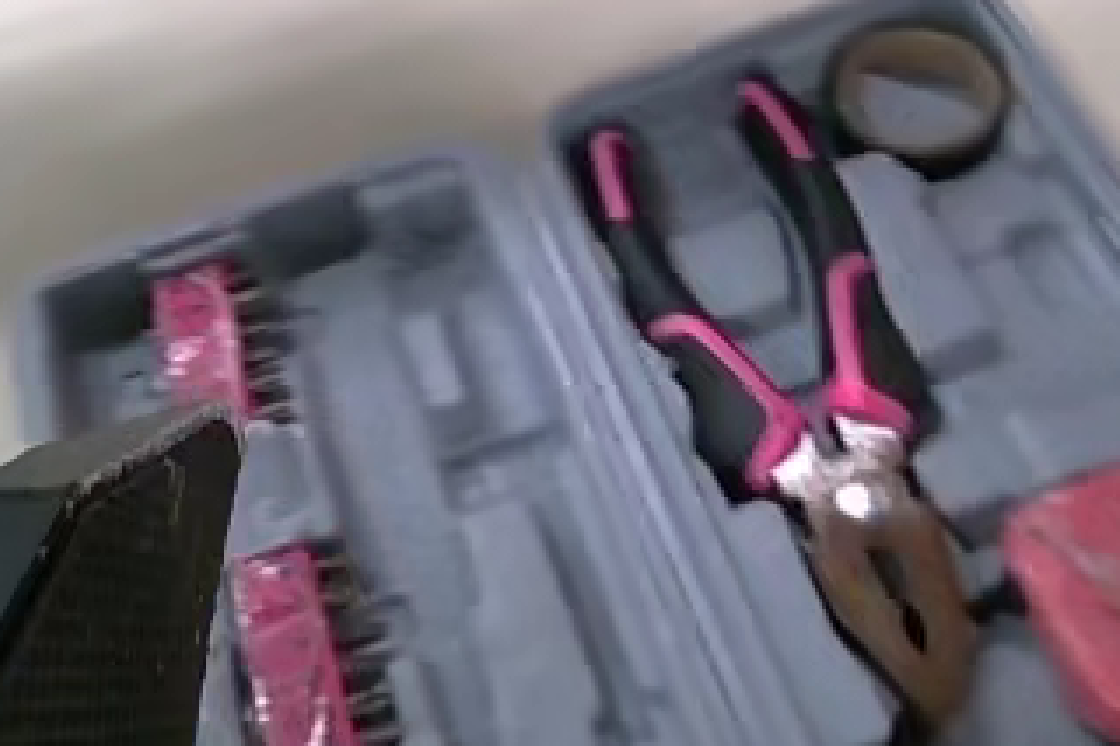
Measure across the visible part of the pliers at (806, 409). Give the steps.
Actual span: about 5.0 cm
Edge pixels: (700, 456), (918, 362)
Span in pixels = sqrt((918 - 700)^2 + (456 - 362)^2) = 237 px
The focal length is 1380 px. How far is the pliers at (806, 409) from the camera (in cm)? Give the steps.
Distance from the camera = focal length * actual span / span in pixels = 1380 * 5.0 / 237 = 29.1 cm
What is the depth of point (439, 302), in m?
0.318
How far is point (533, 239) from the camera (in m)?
0.315
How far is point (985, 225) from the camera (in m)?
0.309
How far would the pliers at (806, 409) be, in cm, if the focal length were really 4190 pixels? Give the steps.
Distance from the camera = focal length * actual span / span in pixels = 4190 * 5.0 / 237 = 88.4 cm
